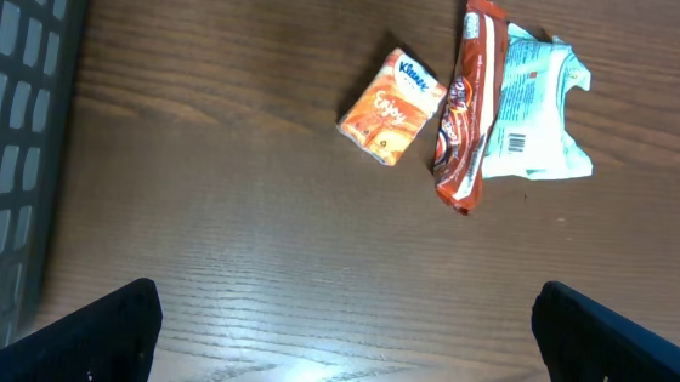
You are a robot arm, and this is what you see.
If this photo were flipped top-to-bottom, on which side of centre would the brown snack bar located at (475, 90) be: left or right?
a: left
b: right
Answer:
b: right
Hooking the brown snack bar and towing it leftward across the picture would take it which way, toward the centre or away from the centre?
a: toward the centre
b: away from the centre
Answer:
a: toward the centre
